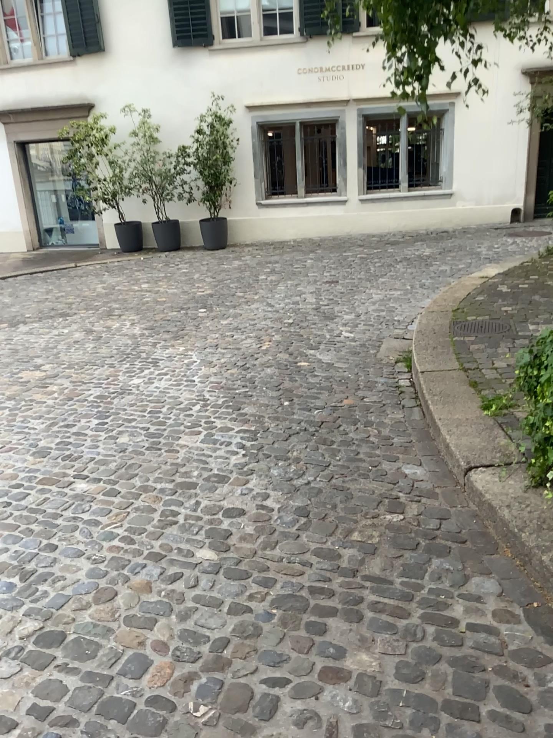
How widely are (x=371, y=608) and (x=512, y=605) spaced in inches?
18.4

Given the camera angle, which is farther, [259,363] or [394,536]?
[259,363]

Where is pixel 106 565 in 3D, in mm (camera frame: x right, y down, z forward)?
(-682, 824, 2467)

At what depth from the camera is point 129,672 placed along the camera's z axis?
1926mm

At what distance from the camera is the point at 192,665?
192 cm

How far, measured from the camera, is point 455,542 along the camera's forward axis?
7.93ft

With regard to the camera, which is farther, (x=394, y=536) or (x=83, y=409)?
(x=83, y=409)

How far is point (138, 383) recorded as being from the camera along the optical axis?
464cm

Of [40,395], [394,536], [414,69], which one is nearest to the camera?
[414,69]

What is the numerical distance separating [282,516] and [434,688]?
1088 millimetres

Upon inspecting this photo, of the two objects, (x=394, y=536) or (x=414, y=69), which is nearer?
(x=414, y=69)

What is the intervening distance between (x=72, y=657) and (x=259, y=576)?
2.30ft

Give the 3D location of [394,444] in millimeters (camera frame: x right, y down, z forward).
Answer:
(649, 452, 3322)

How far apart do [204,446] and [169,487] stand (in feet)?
1.53

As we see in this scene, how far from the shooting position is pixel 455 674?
1798 mm

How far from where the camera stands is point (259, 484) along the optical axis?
3020 mm

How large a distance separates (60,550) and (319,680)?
4.28ft

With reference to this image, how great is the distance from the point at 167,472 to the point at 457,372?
200 centimetres

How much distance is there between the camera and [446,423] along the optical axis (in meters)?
3.29

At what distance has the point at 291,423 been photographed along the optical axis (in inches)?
146

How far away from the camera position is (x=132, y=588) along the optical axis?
7.59 ft

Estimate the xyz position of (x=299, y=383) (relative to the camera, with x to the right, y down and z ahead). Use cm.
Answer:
(17, 16, 438)

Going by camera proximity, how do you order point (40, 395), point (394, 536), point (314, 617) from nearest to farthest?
point (314, 617), point (394, 536), point (40, 395)
